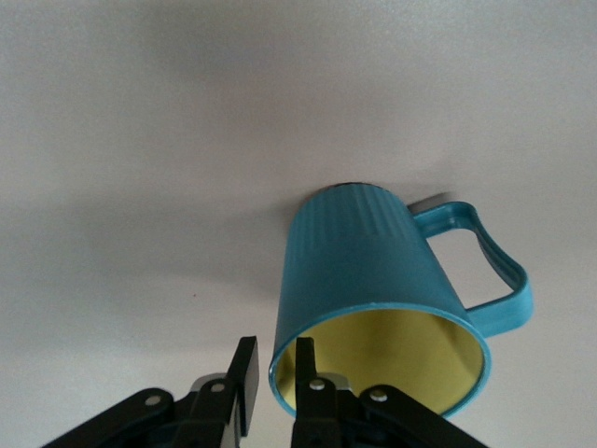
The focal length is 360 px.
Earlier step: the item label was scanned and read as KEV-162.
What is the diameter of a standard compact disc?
12 centimetres
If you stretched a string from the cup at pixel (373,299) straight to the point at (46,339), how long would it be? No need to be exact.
approximately 0.27 m
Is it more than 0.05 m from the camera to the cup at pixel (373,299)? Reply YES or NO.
YES
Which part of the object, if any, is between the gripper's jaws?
The rim, with the jaws still open
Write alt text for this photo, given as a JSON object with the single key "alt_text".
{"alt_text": "A blue mug with a yellow inside on a pale surface, with black gripper jaws at its rim"}
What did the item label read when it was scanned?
KEV-162
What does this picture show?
A blue mug with a yellow interior lies on a plain pale surface, with a robot gripper's two black jaws near its rim.
